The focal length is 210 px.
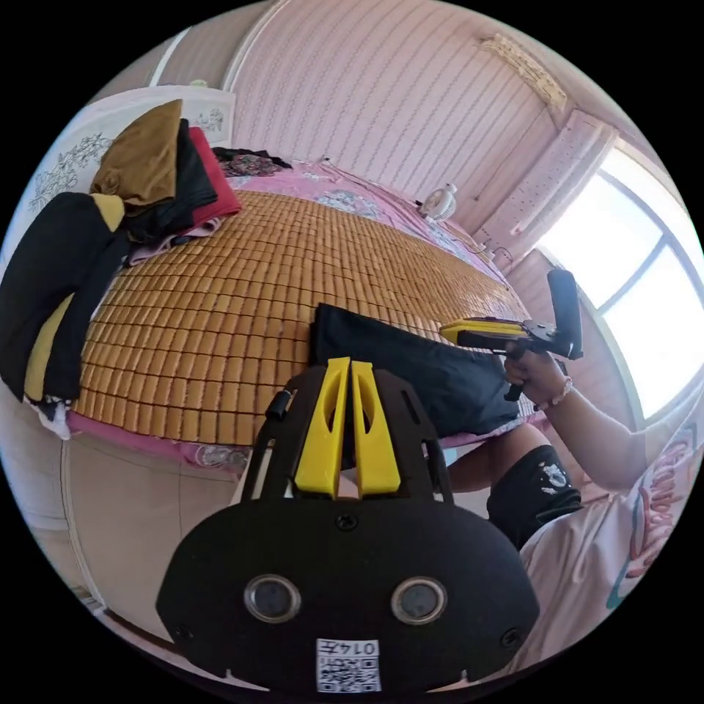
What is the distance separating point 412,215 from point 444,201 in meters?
0.224

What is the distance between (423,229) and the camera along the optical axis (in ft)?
3.084

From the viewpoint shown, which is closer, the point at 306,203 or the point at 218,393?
the point at 218,393

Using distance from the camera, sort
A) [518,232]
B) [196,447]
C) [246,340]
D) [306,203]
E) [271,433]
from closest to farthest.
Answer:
1. [271,433]
2. [196,447]
3. [246,340]
4. [306,203]
5. [518,232]

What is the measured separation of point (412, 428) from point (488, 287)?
1.109 meters

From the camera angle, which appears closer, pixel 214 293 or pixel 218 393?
pixel 218 393

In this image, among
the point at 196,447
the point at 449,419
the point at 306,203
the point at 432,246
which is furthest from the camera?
the point at 432,246

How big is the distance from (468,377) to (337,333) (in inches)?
12.03

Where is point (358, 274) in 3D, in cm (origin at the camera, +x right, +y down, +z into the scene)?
(0.9, -20.0, 46.4)

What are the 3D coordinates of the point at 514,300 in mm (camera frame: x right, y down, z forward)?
(980, -363, 1009)

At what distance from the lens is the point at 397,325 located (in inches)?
16.37

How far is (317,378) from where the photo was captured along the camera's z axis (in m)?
0.104

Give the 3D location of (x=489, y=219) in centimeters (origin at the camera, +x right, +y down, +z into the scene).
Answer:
(142.3, -147.2, 159.3)

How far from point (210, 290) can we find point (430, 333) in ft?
1.479

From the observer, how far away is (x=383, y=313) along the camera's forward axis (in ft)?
1.364

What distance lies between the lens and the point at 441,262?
2.470ft

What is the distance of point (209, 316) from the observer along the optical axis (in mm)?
263

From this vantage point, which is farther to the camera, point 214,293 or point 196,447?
point 214,293

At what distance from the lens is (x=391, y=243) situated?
649 millimetres

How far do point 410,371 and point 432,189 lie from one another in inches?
78.81

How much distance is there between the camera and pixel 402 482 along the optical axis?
0.061 m

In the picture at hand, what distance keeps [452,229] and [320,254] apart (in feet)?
4.462

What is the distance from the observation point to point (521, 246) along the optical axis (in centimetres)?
133.6
